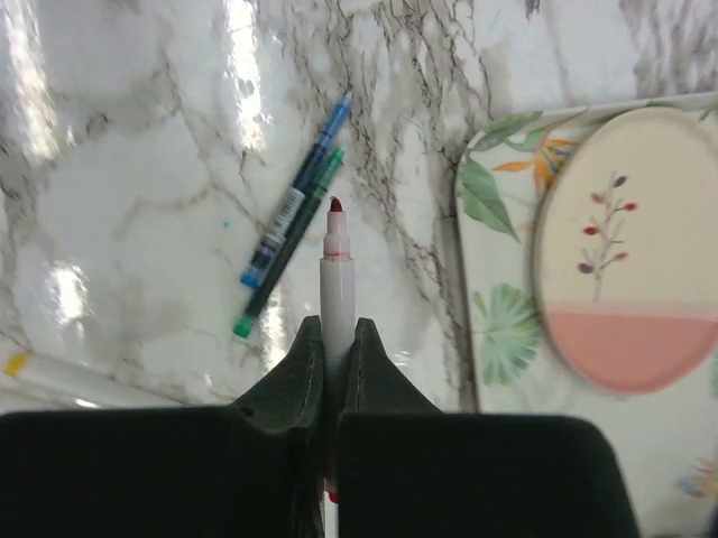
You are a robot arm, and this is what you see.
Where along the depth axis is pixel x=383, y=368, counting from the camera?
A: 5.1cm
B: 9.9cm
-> B
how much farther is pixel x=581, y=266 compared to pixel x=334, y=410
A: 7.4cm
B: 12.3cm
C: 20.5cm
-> C
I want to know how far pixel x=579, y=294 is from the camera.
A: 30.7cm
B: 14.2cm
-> A
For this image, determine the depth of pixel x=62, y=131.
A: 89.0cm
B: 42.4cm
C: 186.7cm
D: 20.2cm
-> D
